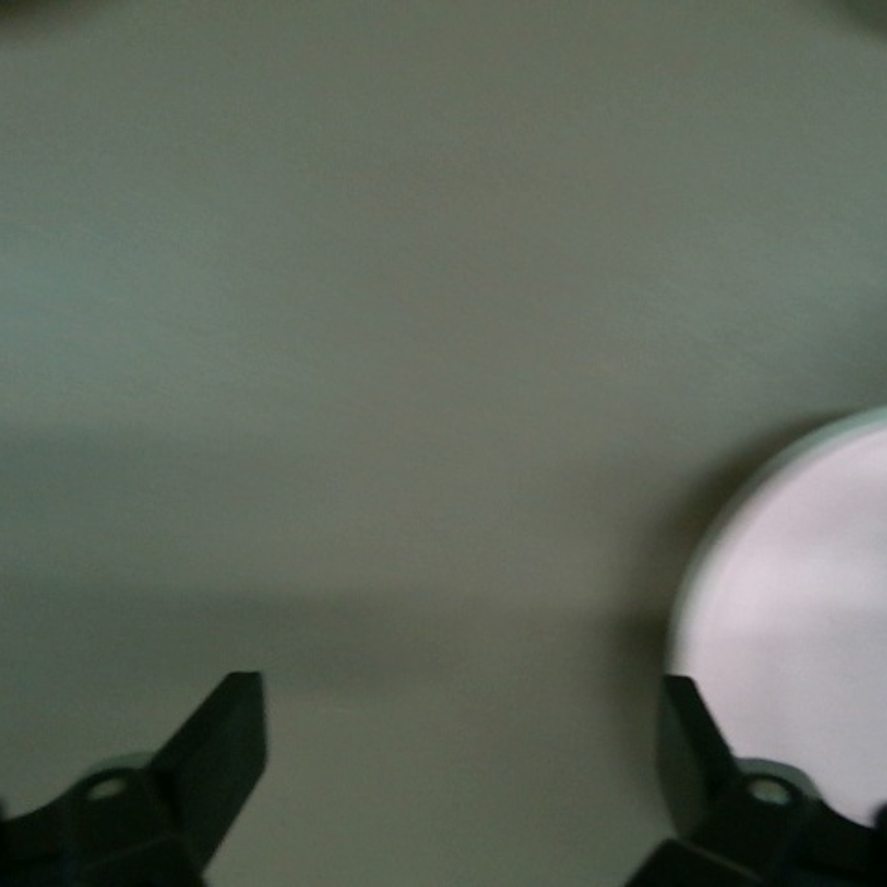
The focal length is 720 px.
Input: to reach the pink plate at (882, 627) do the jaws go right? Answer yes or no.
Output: yes
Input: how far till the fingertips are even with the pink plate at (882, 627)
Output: Something like 11.1cm.
